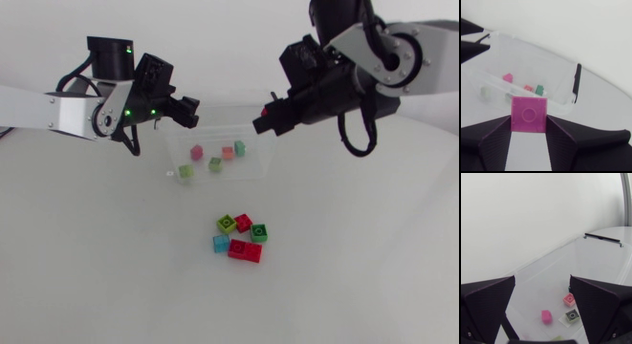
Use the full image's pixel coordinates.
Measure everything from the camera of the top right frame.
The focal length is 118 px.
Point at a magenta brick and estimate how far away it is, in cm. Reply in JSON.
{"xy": [530, 114], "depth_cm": 9.0}
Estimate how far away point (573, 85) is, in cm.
22.3
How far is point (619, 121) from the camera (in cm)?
38.2
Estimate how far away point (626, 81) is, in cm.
46.7
